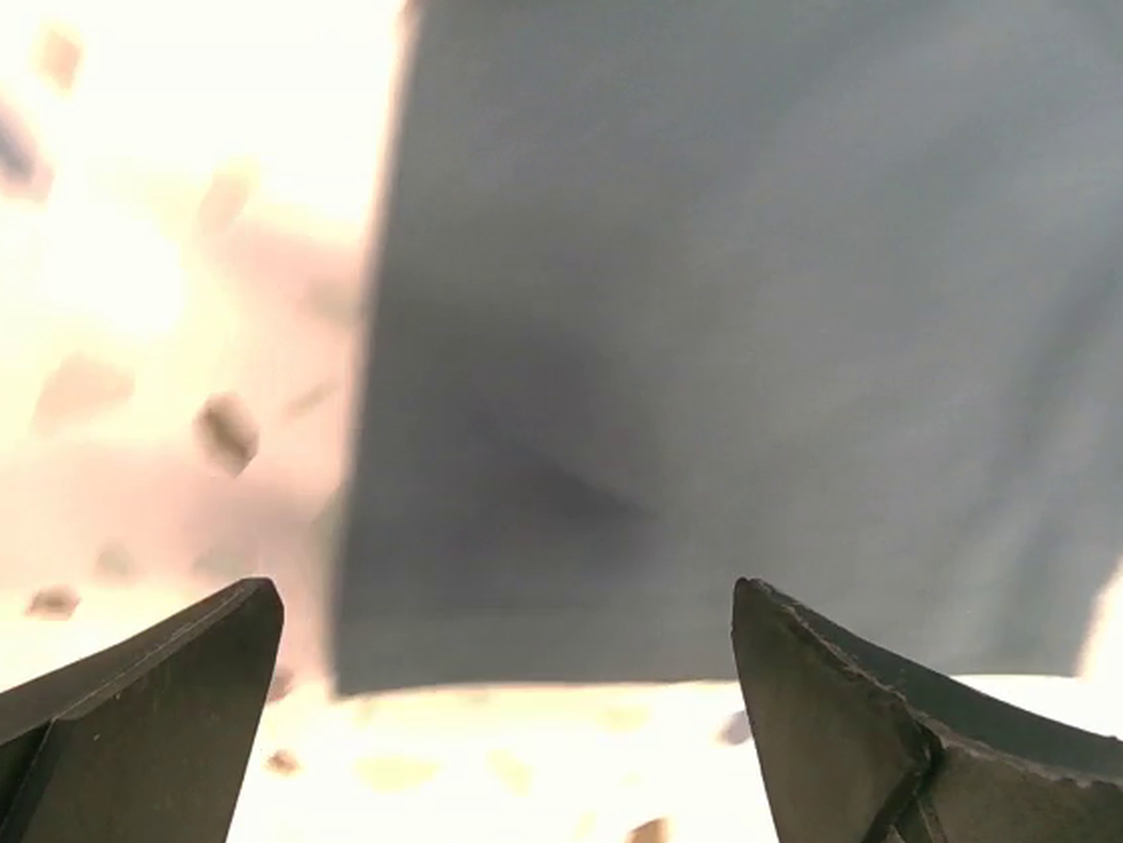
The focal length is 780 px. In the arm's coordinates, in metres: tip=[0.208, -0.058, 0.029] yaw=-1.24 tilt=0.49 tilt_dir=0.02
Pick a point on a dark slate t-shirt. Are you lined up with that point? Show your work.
Dark slate t-shirt: at (775, 285)
Spot straight below the gripper: (490, 543)
Error right in the image ≈ 0.058 m
Error up in the image ≈ 0.054 m
Image right, in the arm's axes = (cos(yaw), sin(yaw)) = (cos(-1.24), sin(-1.24)) = (0.325, -0.946)
Image up, in the arm's axes = (-sin(yaw), cos(yaw)) = (0.946, 0.325)
Move = error right × image right + error up × image up = 0.058 × (0.325, -0.946) + 0.054 × (0.946, 0.325) = (0.070, -0.037) m
New position = tip + move = (0.208, -0.058) + (0.070, -0.037) = (0.278, -0.095) m
Distance to move = √(0.070² + (-0.037)²) = 0.079 m
Lined up (within 0.02 m)? 0.079 ≥ 0.02, so no
